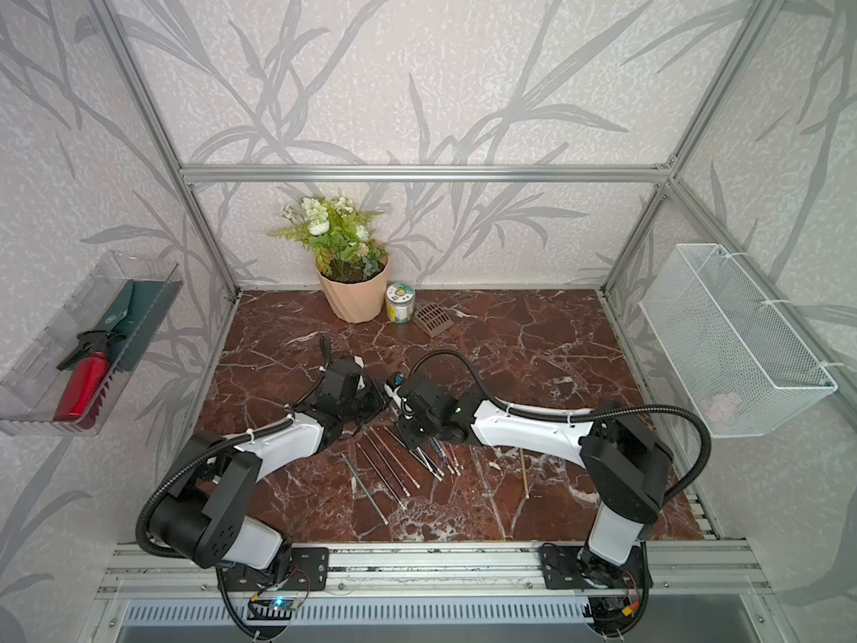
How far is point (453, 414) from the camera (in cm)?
64.8
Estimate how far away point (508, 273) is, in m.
1.242
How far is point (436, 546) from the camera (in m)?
0.784
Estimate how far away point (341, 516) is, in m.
0.817
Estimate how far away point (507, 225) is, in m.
1.106
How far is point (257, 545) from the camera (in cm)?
59.3
